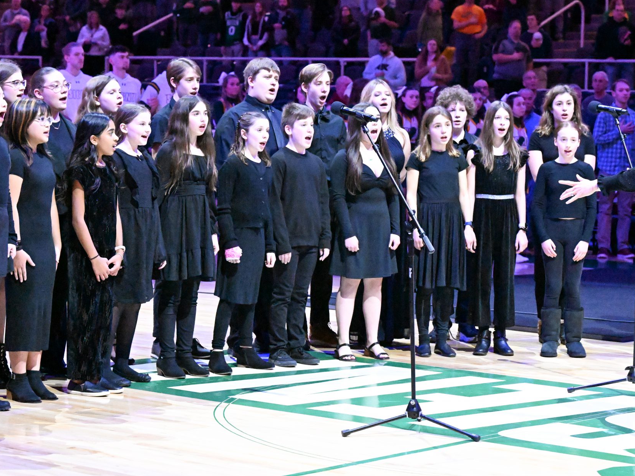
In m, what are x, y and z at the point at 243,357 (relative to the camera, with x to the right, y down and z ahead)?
(-0.41, 0.67, 6.96)

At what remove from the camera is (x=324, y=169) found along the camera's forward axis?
23.1ft

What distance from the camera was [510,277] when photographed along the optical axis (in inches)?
299

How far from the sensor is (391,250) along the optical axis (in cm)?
736

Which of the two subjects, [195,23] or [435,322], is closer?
[435,322]

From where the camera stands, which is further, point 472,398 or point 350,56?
point 350,56

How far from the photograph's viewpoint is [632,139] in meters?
11.6

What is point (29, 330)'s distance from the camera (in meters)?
5.86

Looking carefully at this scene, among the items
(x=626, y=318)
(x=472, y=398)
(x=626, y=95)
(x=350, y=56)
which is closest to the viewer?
(x=472, y=398)

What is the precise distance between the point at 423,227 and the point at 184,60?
5.56 feet

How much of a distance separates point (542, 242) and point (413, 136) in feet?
13.2

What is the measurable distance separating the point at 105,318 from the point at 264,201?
113 centimetres

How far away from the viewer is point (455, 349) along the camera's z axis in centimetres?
769

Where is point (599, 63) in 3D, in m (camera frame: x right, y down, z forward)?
(2.85, -1.77, 12.49)

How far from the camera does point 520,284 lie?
10347mm

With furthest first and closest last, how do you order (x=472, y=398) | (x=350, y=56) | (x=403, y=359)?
(x=350, y=56) → (x=403, y=359) → (x=472, y=398)

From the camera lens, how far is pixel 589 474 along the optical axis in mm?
4602

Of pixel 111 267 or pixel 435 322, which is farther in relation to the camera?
pixel 435 322

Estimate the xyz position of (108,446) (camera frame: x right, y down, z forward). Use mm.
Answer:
(-837, 835, 5011)

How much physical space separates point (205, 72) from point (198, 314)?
20.1ft

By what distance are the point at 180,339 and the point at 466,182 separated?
197 centimetres

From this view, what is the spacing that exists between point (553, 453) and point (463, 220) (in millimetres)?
2682

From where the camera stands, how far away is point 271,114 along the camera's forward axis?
732 cm
